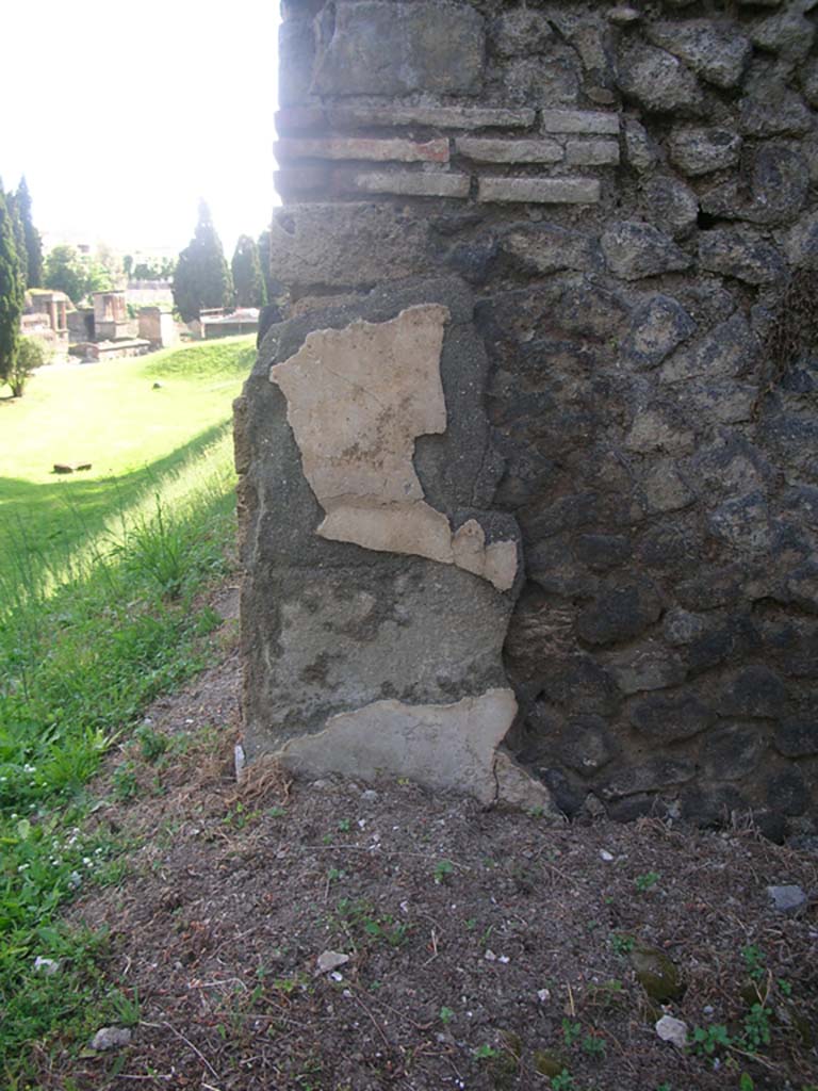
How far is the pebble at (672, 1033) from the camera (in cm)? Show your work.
Edge pixels: (655, 1023), (688, 1037)
True span ≈ 5.6 cm
Apparent span = √((688 - 655)² + (1037 - 1023)²) = 36 px
Focal length ≈ 1100 px
Depth = focal length × true span / apparent span = 1100 × 5.6 / 36 = 171.1 cm
